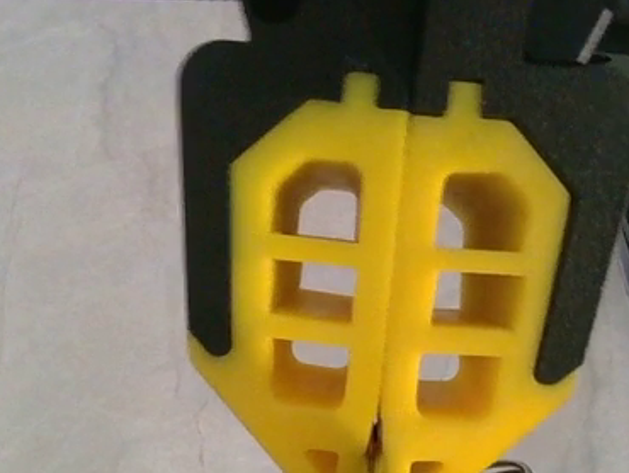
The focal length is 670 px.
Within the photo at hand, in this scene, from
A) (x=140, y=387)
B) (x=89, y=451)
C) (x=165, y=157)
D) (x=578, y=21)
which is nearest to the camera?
(x=578, y=21)

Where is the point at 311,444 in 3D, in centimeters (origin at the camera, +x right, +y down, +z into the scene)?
(0.0, 2.9, 9.1)

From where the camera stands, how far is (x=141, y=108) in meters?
0.507

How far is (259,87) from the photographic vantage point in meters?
0.076

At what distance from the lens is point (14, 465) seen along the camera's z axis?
0.326m

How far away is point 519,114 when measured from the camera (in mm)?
73

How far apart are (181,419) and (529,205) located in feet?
0.975

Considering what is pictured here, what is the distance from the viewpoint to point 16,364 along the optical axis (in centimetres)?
36.3

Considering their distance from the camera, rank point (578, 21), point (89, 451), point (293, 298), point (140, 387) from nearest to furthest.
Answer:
point (578, 21) → point (293, 298) → point (89, 451) → point (140, 387)

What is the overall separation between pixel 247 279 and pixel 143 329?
1.020ft

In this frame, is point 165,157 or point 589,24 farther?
point 165,157

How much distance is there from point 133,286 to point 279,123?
340 millimetres

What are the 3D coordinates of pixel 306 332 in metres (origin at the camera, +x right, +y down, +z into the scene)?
(-0.001, 0.012, 0.086)

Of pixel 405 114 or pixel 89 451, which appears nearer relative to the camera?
pixel 405 114

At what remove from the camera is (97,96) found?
0.516 m

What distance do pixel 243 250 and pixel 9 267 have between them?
1.213ft

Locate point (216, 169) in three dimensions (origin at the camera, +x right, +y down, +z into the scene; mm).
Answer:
(-11, -8, 79)

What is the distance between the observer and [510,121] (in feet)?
0.242

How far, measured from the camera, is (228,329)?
85 mm

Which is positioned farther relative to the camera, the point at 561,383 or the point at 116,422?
the point at 116,422

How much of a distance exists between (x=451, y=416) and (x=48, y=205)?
40.3 centimetres

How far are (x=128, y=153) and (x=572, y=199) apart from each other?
0.431m

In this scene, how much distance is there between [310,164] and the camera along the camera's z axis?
0.259 feet
